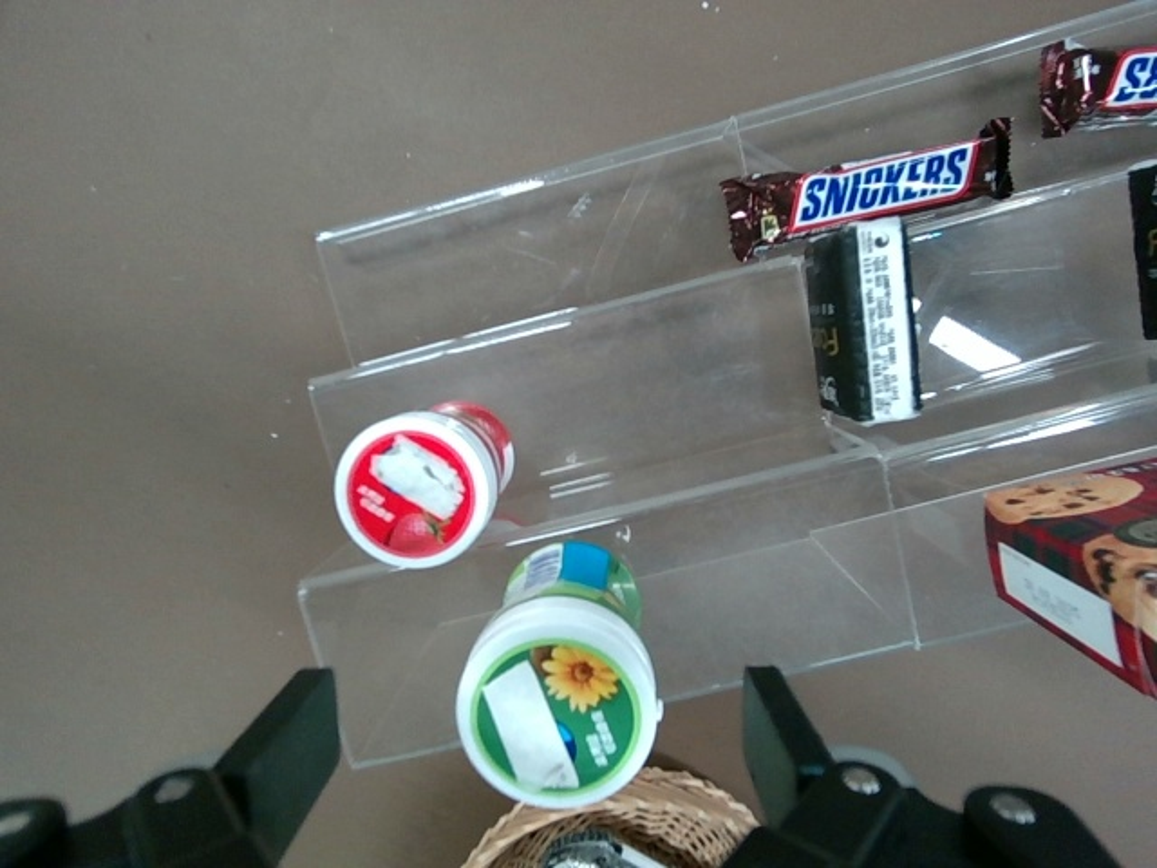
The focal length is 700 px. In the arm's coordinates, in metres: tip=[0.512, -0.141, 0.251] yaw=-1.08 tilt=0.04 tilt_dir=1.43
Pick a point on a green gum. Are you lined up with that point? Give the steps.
Green gum: pixel (555, 695)
Spot straight below the gripper: (555, 618)
Gap right in the picture: about 0.000 m
Gap up in the picture: about -0.019 m
Picture right, in the arm's axes = (cos(yaw), sin(yaw)) = (cos(-1.08), sin(-1.08)) = (0.471, -0.882)
Picture up, in the arm's axes = (-sin(yaw), cos(yaw)) = (0.882, 0.471)
Move = gap right * picture right + gap up * picture up = 0.000 * (0.471, -0.882) + (-0.019) * (0.882, 0.471) = (-0.017, -0.009) m
Goal = tip + move = (0.512, -0.141) + (-0.017, -0.009) = (0.495, -0.150) m
Length of the move = sqrt((-0.017)^2 + (-0.009)^2) = 0.019 m
Lined up (within 0.02 m)? 0.019 < 0.02, so yes
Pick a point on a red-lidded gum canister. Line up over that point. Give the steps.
Red-lidded gum canister: pixel (414, 487)
Spot straight below the gripper: (555, 618)
Gap right in the picture: about -0.053 m
Gap up in the picture: about 0.026 m
Picture right, in the arm's axes = (cos(yaw), sin(yaw)) = (cos(-1.08), sin(-1.08)) = (0.471, -0.882)
Picture up, in the arm's axes = (-sin(yaw), cos(yaw)) = (0.882, 0.471)
Move = gap right * picture right + gap up * picture up = -0.053 * (0.471, -0.882) + 0.026 * (0.882, 0.471) = (-0.002, 0.059) m
Goal = tip + move = (0.512, -0.141) + (-0.002, 0.059) = (0.510, -0.082) m
Length of the move = sqrt((-0.002)^2 + 0.059^2) = 0.059 m
Lined up before the move (within 0.02 m)? 0.059 >= 0.02, so no
